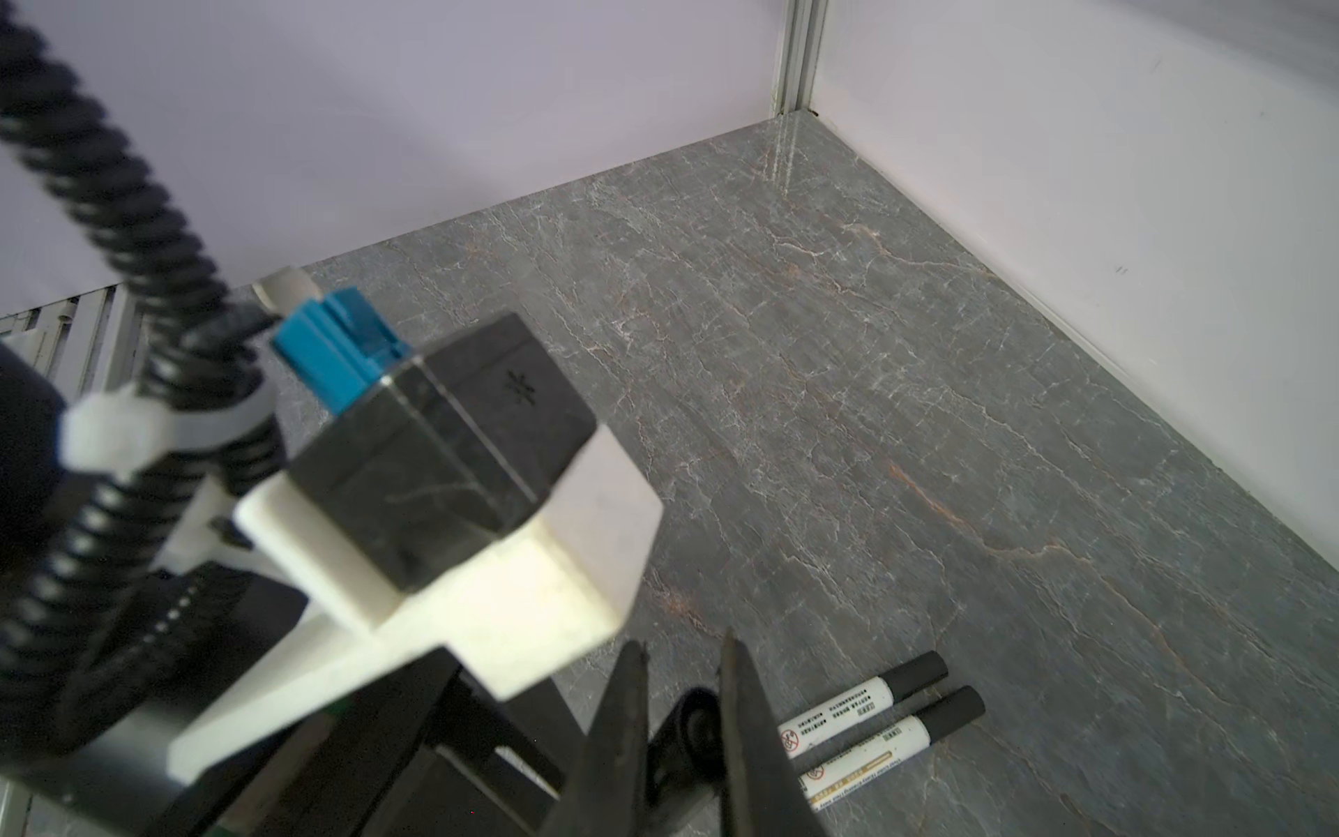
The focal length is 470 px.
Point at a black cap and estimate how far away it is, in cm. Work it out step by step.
Position in the image: (950, 713)
Edges: (925, 728), (980, 696)
Size in pixels = sqrt((980 - 925)**2 + (728 - 696)**2) = 64 px
Real size ~ 3.3 cm
Depth = focal length * real size / size in pixels = 470 * 3.3 / 64 = 24.2 cm
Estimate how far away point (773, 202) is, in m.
0.473
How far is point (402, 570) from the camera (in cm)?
6.6
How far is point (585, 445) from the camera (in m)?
0.079
